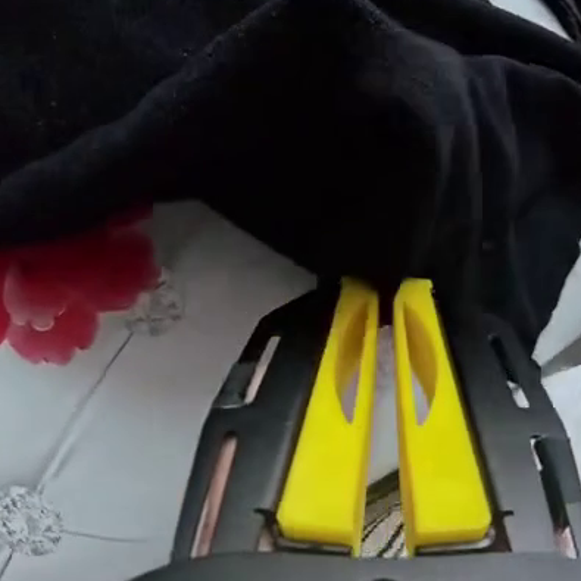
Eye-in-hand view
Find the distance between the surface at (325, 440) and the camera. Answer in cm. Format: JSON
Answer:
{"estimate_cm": 7.6}
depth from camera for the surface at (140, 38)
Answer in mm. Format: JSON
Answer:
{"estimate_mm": 184}
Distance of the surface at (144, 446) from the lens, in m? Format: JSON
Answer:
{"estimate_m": 0.174}
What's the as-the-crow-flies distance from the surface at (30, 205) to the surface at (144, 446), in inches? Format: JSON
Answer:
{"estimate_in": 4.4}
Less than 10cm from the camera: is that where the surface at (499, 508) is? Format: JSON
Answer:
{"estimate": true}
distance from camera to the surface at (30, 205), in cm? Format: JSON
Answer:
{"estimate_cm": 15.6}
